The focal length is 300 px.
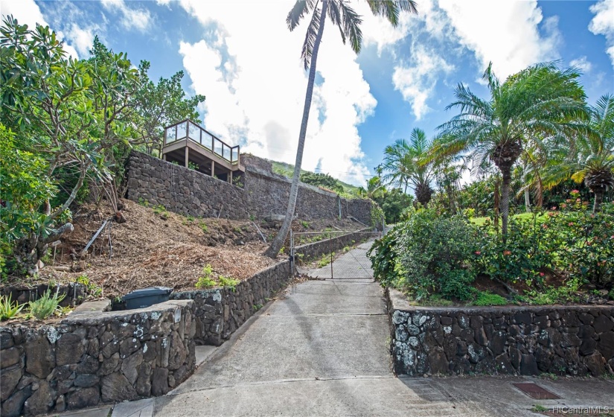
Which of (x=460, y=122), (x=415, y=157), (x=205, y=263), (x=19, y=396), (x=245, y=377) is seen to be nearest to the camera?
(x=19, y=396)

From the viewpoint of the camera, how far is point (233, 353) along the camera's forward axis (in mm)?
4766

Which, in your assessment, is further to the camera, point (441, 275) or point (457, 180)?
point (457, 180)

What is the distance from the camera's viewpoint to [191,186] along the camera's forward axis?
470 inches

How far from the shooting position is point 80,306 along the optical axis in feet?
13.4

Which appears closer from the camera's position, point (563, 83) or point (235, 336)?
point (235, 336)

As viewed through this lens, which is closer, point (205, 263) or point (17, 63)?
point (17, 63)

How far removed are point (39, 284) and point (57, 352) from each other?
6.46ft

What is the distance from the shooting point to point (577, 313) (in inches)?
176

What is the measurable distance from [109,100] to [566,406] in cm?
907

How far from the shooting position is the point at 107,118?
6.12 metres

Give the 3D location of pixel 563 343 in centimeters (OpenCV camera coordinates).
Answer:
(372, 196, 440)

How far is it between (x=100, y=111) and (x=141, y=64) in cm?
920

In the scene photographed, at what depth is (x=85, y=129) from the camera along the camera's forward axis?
5914mm

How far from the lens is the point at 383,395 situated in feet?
12.1

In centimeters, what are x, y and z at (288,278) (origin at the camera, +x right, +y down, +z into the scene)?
(-59, 222, 963)

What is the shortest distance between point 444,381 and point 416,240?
215cm

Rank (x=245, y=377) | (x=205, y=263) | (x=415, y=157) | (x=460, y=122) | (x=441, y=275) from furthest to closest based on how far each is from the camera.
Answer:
(x=415, y=157) > (x=460, y=122) > (x=205, y=263) > (x=441, y=275) > (x=245, y=377)

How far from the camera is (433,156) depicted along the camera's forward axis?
869cm

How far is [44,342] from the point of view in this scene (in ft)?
10.6

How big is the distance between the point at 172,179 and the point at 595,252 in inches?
459

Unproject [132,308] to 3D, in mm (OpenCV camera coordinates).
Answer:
(-2542, 1455, 4398)

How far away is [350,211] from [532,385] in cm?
2051
